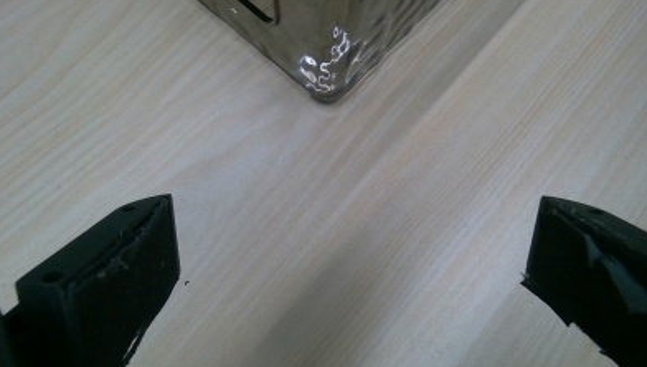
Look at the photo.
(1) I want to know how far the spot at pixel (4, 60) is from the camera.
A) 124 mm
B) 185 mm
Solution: B)
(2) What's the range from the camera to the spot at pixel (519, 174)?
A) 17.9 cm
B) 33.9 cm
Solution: A)
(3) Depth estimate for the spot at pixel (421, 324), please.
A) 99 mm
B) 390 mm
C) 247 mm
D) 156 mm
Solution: D)
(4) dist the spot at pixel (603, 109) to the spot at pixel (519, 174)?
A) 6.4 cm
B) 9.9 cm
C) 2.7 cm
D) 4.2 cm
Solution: A)
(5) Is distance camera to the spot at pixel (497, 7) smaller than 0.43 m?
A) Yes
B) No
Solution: A)
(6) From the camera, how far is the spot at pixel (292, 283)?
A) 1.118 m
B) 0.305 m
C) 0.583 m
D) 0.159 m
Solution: D)
